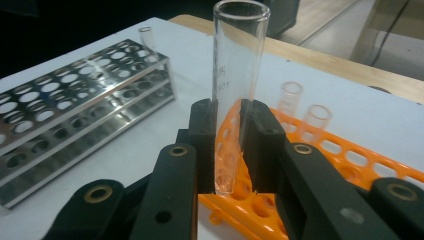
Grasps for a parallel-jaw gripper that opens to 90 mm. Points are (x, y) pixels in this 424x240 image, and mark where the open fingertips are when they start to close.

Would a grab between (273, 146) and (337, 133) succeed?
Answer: Yes

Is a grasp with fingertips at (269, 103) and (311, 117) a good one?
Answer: No

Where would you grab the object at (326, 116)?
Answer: [[283, 131], [333, 149]]

